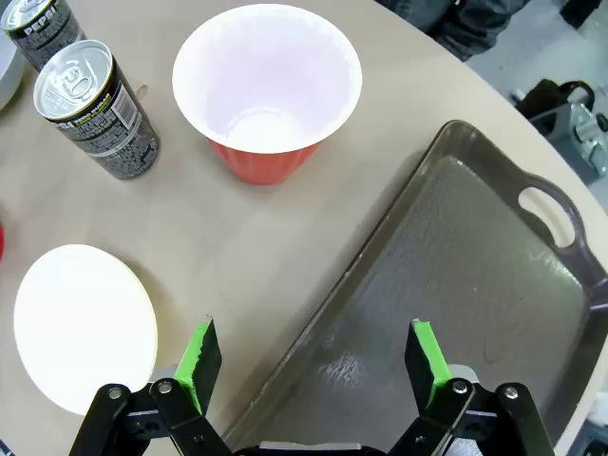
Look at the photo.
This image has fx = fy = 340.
Q: Work out how far the bowl at column 80, row 322 is from the camera's viewpoint.
A: about 0.186 m
Q: Depth of the can at column 100, row 109 from the viewer?
A: about 0.151 m
Q: Tell me the distance from the camera to the point at column 168, row 205.
A: about 0.248 m
Q: Quick one: depth of the point at column 574, row 229?
A: about 0.269 m
Q: Of the two, the point at column 472, row 77 and the point at column 351, row 377, which is closest to the camera?
A: the point at column 351, row 377
Q: How far do you reckon the can at column 100, row 109 is from the bowl at column 80, row 322?
A: about 0.134 m
Q: What depth would a depth sensor at the camera report for the point at column 108, row 15?
A: about 0.268 m
